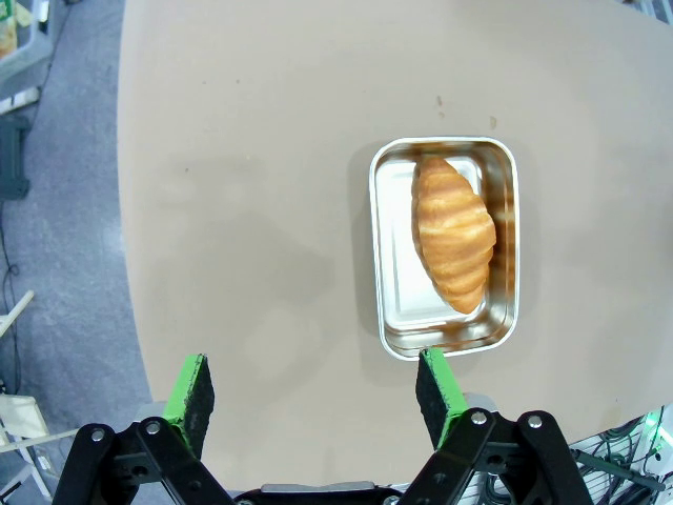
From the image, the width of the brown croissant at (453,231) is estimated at 7 centimeters.
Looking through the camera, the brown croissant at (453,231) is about 30 centimeters away.
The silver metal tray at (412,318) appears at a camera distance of 37 centimeters.
